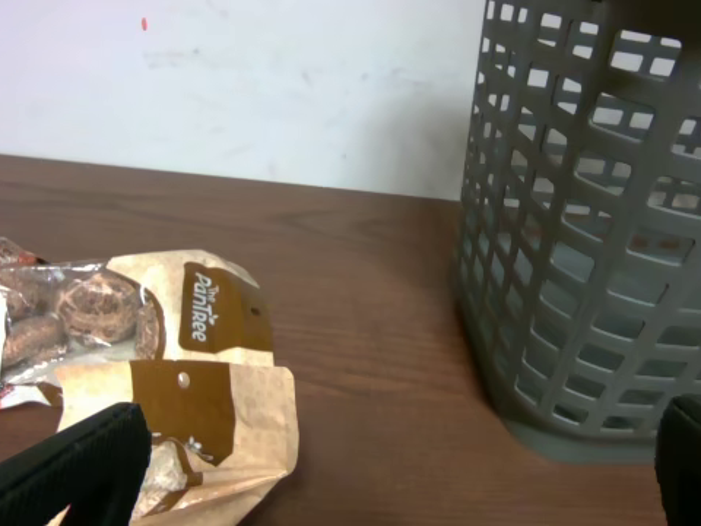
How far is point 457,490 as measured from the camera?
274 millimetres

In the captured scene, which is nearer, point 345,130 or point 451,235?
point 451,235

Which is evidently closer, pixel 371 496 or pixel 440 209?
pixel 371 496

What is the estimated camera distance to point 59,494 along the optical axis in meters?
0.07

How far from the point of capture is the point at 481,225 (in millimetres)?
332

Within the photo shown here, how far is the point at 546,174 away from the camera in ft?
0.74

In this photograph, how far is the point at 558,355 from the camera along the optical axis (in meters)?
0.24

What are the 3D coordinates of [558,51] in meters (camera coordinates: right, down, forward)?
(0.095, -0.097, 0.211)

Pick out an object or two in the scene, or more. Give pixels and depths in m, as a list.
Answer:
- cookie bag [79,313]: 0.315 m

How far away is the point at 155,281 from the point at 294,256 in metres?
0.17

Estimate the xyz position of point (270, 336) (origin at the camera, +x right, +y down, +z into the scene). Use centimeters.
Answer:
(-5.9, 5.5, 35.8)

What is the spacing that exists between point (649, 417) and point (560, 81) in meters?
0.19

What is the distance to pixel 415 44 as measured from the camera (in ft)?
1.79

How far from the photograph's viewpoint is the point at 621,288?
214 mm

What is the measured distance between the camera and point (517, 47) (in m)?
0.26

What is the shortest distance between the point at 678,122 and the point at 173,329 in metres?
0.30

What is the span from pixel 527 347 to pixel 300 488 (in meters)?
0.15

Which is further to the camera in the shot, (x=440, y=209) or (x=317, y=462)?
(x=440, y=209)
